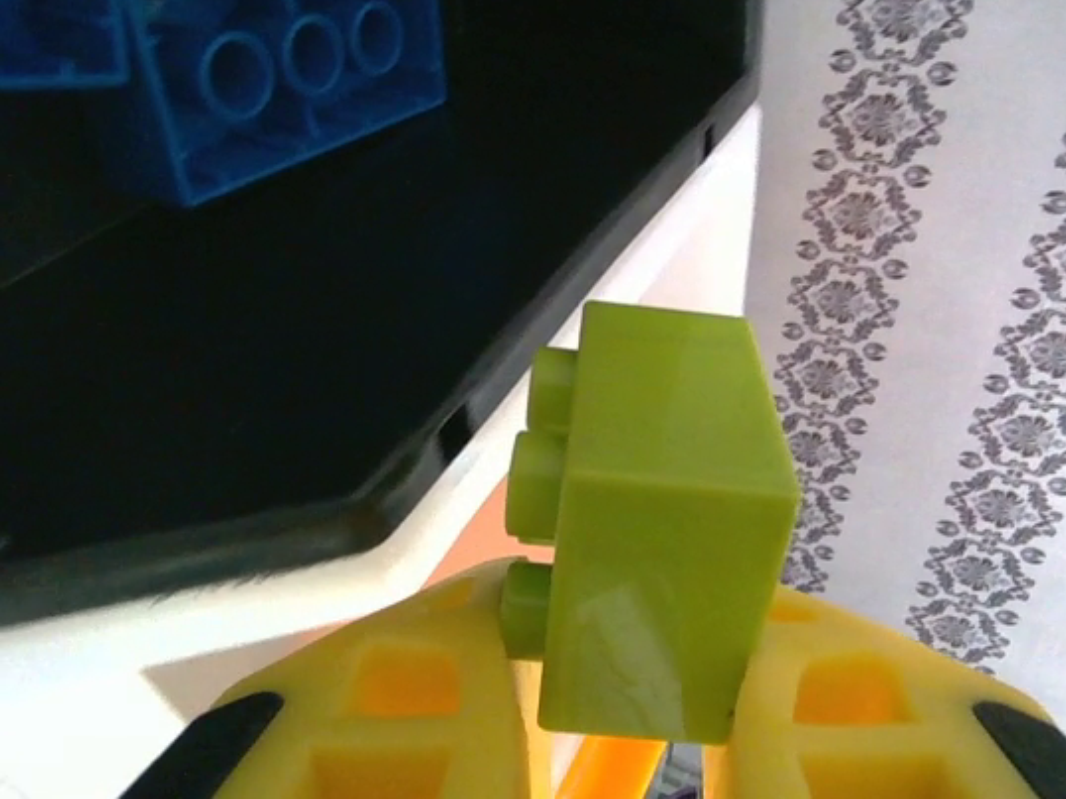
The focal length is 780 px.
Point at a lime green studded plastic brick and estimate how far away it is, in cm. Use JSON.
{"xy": [654, 472], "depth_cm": 6.4}
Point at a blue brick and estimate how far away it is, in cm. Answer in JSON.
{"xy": [270, 64], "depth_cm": 12.5}
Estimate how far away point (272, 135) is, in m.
0.133
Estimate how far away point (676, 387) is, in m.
0.077
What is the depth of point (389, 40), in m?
0.150
